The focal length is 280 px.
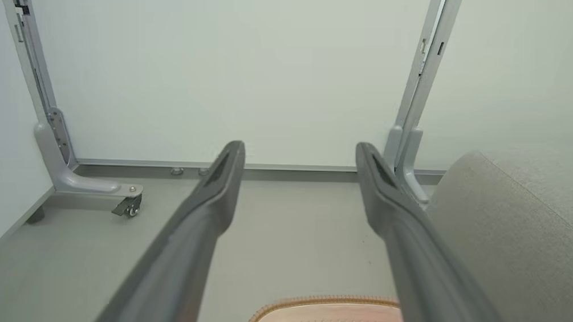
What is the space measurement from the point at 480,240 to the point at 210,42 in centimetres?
71.3

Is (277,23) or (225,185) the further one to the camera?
(277,23)

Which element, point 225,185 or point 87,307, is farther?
point 87,307

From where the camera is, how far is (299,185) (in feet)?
3.070

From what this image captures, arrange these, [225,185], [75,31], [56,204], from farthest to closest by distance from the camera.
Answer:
[56,204] > [75,31] > [225,185]

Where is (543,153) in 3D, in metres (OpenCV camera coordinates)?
(0.503, -0.013, 0.525)

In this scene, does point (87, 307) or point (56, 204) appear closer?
point (87, 307)

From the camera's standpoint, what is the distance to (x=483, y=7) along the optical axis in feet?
2.202

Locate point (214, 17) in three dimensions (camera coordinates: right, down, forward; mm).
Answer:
(-171, -340, 636)

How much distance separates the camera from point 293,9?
2.106ft

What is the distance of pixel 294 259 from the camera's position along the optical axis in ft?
2.299

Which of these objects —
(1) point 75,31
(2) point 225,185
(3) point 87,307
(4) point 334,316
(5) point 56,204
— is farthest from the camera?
(5) point 56,204

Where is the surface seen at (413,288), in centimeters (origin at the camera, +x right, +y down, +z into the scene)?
(2.8, 2.8, 6.3)

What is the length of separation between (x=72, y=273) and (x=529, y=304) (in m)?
0.852

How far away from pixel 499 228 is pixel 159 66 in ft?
2.618

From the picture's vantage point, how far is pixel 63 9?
0.594m

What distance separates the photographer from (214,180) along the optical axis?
0.293ft

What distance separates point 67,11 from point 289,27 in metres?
0.509

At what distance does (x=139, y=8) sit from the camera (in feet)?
1.998

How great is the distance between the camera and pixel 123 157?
82.0cm

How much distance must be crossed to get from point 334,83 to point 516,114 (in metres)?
0.615

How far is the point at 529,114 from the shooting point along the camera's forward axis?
2.820 feet

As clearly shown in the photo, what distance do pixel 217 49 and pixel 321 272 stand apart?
1.942 feet
